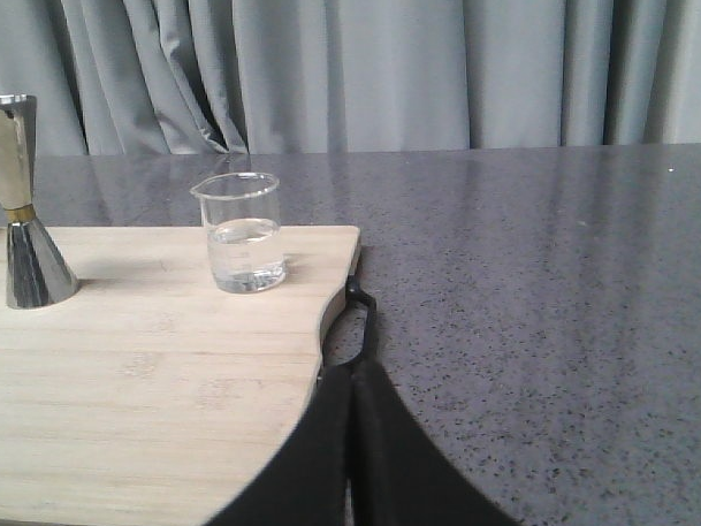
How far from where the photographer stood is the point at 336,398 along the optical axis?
0.320 feet

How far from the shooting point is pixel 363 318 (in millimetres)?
334

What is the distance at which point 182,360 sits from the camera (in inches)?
10.61

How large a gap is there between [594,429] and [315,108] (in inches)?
23.40

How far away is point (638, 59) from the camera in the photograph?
25.89 inches

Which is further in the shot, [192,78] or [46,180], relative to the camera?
[192,78]

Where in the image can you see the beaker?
(241, 234)

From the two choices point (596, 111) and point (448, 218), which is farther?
point (596, 111)

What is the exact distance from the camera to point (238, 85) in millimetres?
730

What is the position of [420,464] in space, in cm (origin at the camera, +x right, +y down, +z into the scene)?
(1.0, 2.8, 7.8)

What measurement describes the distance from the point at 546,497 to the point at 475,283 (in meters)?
0.178

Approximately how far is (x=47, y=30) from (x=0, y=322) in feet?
1.880

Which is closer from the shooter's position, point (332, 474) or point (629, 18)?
point (332, 474)

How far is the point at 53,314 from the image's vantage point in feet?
1.058

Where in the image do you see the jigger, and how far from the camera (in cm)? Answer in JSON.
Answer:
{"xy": [22, 201], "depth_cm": 32.3}

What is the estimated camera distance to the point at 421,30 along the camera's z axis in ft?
2.194

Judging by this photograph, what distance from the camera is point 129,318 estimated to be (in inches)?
12.31

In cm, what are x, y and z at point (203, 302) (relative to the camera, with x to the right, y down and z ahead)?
(-8.4, 2.2, 32.5)

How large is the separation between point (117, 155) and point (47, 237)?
48.0 cm
